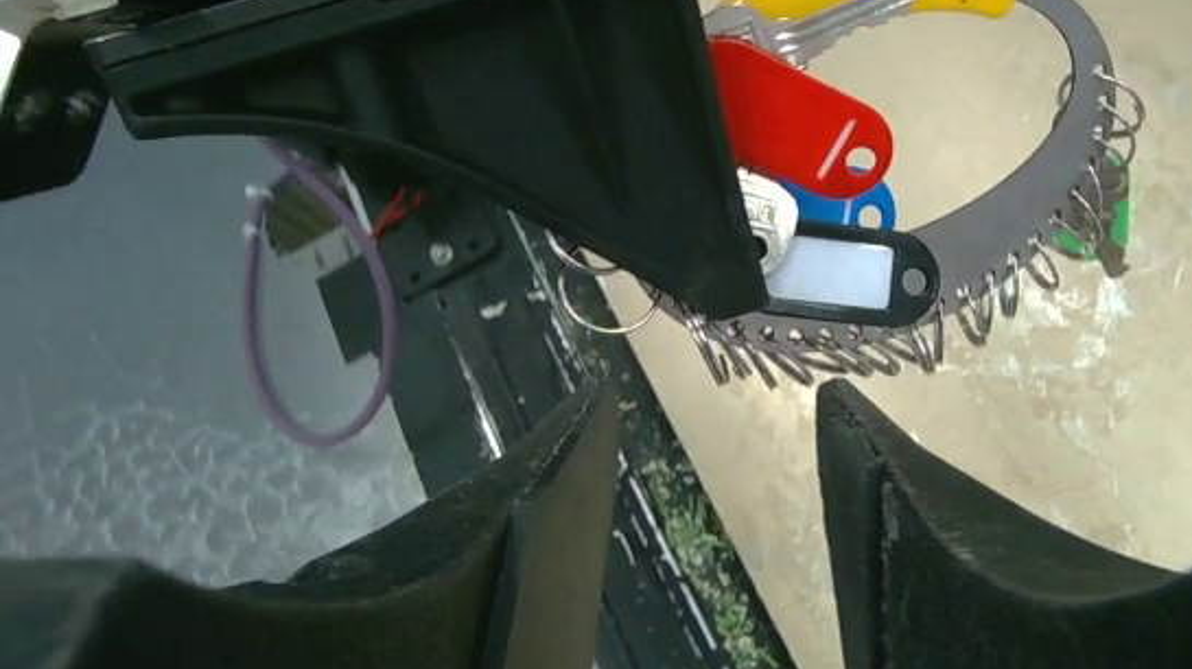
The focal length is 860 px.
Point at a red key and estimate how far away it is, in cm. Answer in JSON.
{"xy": [795, 127], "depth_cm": 17.2}
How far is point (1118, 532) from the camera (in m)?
0.418
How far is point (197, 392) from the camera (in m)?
0.532
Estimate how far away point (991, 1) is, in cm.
19.1
